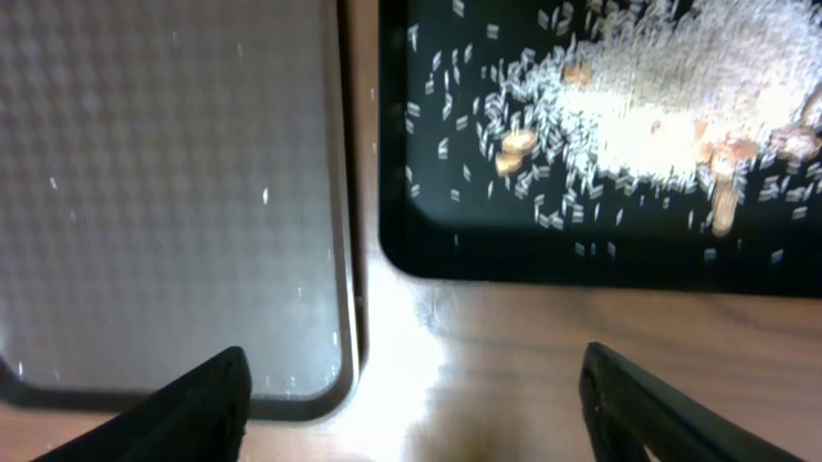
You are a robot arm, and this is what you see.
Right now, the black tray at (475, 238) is 7in from the gripper tips.
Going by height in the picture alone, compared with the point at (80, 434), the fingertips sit higher.
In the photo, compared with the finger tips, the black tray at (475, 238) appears higher.
